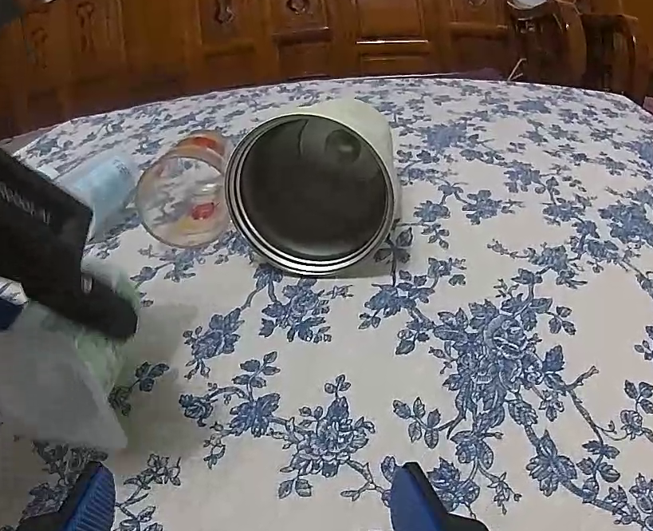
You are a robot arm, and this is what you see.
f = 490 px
Q: Which has the larger depth value, the surface at (146, 413) or the surface at (407, 525)?
A: the surface at (146, 413)
Q: I want the one farther from the camera, the surface at (499, 57) or the surface at (151, 367).
A: the surface at (499, 57)
Q: What distance is the surface at (198, 252) from the camera at?
A: 31.3 cm
Q: Compute the depth of the surface at (605, 60) in camera coordinates.
A: 79.4 cm
